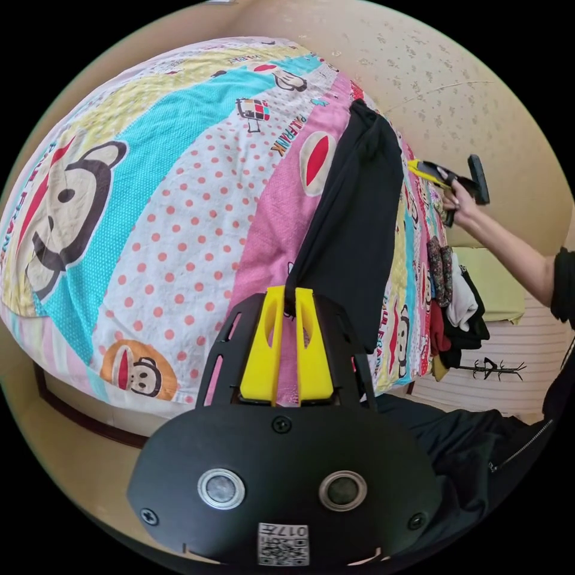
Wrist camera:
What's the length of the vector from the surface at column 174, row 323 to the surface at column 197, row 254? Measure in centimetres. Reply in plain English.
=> Measured point to point, the surface at column 174, row 323 and the surface at column 197, row 254 are 7.2 cm apart.
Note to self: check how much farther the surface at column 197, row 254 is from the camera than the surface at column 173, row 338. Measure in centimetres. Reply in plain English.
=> Along the optical axis, the surface at column 197, row 254 is offset behind the surface at column 173, row 338 by 2.4 cm.
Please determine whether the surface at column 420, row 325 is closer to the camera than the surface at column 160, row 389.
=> No
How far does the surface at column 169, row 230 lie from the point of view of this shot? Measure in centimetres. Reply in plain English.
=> In camera coordinates, the surface at column 169, row 230 has a depth of 13.9 cm.
